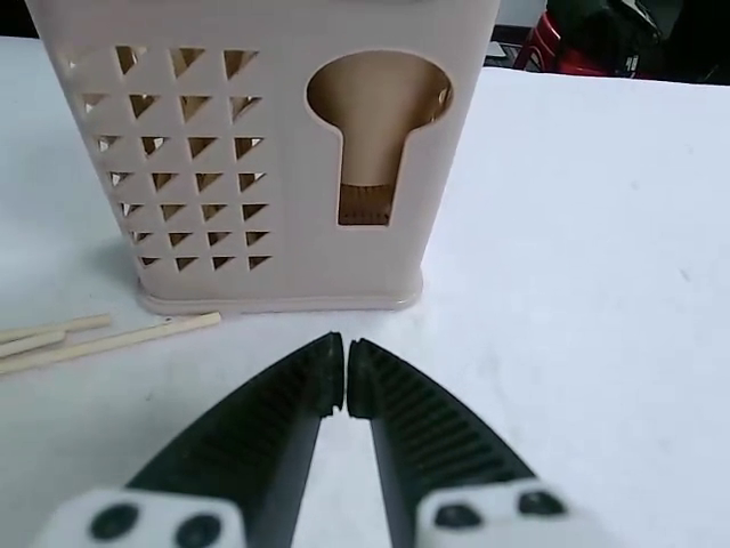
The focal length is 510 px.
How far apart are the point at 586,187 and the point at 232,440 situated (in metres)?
0.31

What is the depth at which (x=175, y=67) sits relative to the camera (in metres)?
0.16

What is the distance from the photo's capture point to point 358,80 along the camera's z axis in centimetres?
16.8

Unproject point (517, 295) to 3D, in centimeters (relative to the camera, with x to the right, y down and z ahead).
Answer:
(7.7, 1.1, 27.6)

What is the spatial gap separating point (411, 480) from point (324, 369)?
4.7cm

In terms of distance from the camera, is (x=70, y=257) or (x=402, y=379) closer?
(x=402, y=379)

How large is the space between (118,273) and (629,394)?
25.4 centimetres

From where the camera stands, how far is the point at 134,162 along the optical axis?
0.599 feet

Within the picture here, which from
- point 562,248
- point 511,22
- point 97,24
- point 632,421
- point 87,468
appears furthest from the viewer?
point 511,22

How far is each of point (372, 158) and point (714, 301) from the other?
0.22m

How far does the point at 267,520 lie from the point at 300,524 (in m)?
0.12

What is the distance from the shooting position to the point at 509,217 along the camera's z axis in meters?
0.32

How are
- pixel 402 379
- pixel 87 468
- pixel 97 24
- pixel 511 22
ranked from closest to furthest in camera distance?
1. pixel 402 379
2. pixel 97 24
3. pixel 87 468
4. pixel 511 22

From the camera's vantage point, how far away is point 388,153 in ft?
0.63

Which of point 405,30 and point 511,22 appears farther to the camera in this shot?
point 511,22

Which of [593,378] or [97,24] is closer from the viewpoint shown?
[97,24]

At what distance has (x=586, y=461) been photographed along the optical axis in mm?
219

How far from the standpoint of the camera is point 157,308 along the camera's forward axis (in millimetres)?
244

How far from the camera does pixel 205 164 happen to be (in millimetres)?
185

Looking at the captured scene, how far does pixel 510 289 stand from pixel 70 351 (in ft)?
0.70

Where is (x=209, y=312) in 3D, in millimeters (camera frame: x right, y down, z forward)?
(-79, 18, 249)

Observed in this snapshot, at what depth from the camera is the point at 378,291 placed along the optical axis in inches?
9.97

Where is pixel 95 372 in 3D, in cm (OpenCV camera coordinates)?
(-12.0, 4.2, 22.3)
